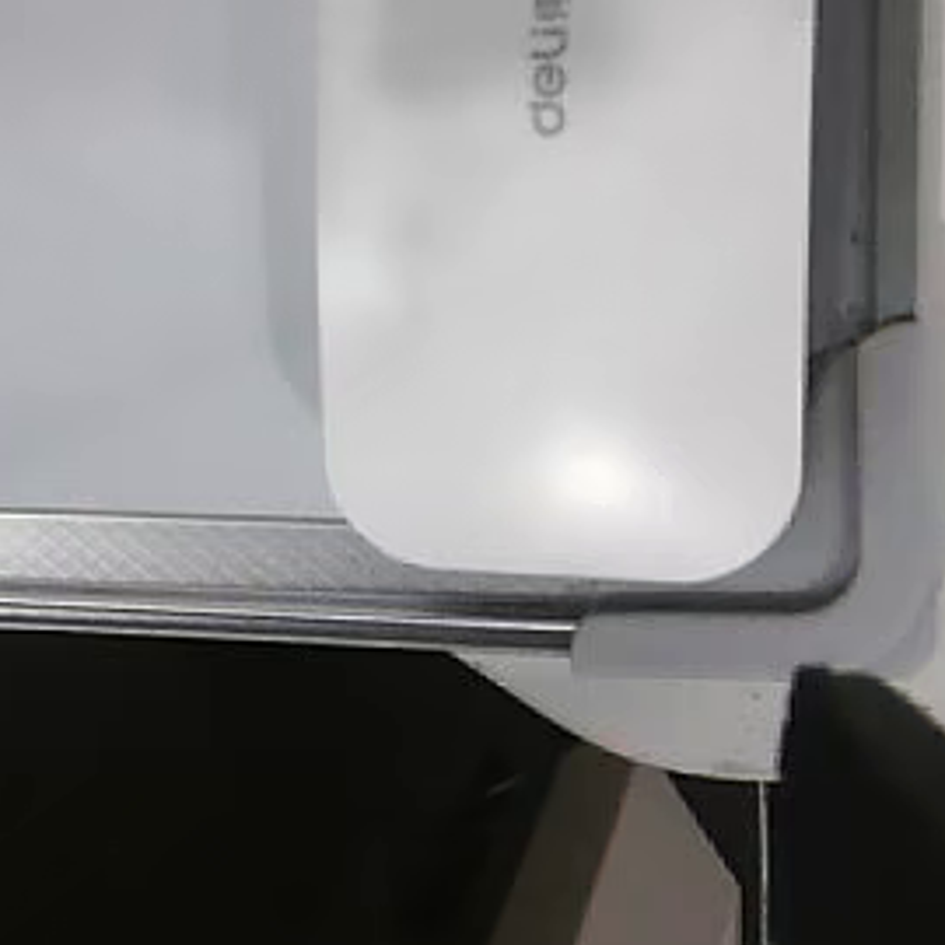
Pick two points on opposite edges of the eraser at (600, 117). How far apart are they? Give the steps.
Actual size: about 6.2 cm
Edge pixels: (321, 115), (811, 119)
Size in the image = sqrt((811 - 321)^2 + (119 - 115)^2) = 490 px
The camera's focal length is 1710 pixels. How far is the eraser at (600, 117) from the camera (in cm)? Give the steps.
Distance from the camera = focal length * actual size / size in the image = 1710 * 6.2 / 490 = 21.6 cm
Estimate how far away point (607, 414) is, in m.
0.220
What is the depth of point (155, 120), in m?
0.266
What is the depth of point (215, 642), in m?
0.272
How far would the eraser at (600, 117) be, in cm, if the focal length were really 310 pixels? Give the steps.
Distance from the camera = focal length * actual size / size in the image = 310 * 6.2 / 490 = 3.9 cm
